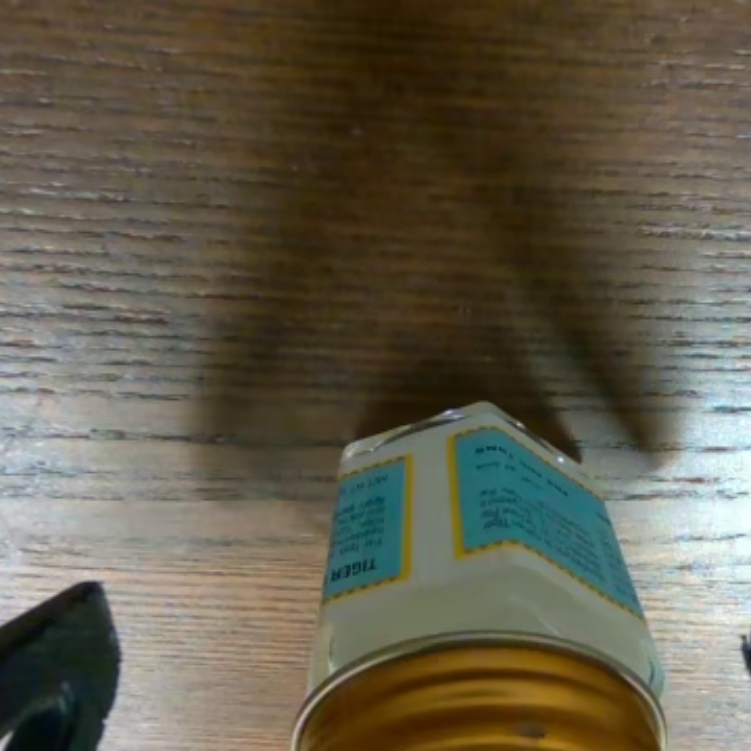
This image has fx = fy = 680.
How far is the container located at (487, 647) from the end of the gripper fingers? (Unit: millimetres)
34mm
